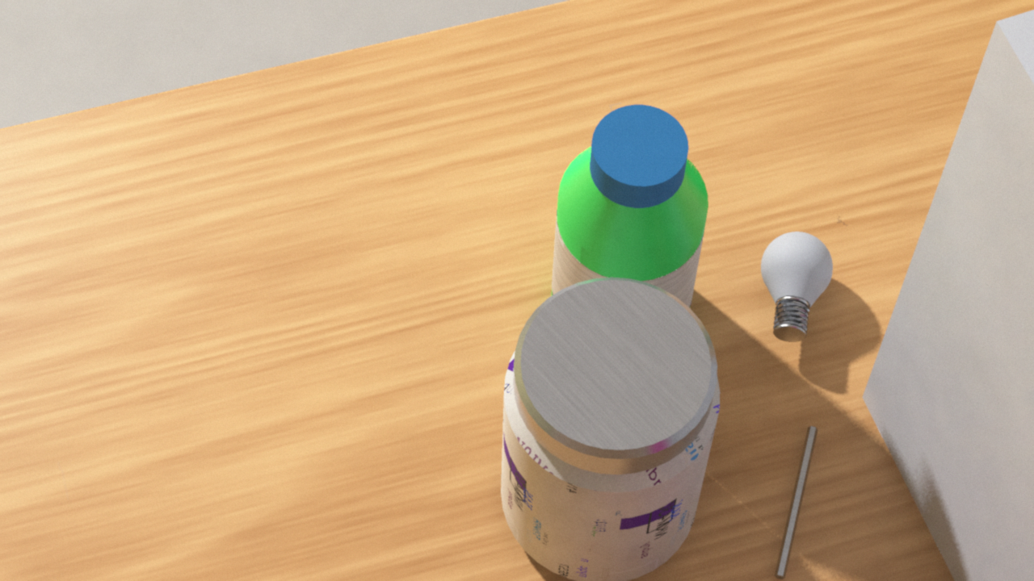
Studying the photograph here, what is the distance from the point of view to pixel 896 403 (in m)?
0.724

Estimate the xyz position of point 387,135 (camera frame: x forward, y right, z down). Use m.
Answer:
(0.804, -0.048, -0.057)

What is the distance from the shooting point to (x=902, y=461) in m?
0.735

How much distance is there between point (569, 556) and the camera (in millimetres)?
699

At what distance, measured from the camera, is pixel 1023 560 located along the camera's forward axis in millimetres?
660

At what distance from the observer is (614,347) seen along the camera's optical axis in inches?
25.59

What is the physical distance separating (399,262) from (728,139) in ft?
0.429

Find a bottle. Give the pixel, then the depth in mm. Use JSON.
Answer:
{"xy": [632, 206], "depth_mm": 680}

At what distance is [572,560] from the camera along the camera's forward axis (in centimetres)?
70.1

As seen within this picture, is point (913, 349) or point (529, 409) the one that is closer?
point (529, 409)

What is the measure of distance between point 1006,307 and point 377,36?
134.5 centimetres

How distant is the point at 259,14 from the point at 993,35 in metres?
1.410

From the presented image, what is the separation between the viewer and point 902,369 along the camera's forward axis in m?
0.708

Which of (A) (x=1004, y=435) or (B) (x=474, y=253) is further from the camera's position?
(B) (x=474, y=253)

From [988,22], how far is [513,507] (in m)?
0.281

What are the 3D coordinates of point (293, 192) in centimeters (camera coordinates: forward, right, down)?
(79.1, -8.1, -3.5)

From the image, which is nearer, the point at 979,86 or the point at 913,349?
the point at 979,86

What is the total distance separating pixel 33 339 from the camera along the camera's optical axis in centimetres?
76.0
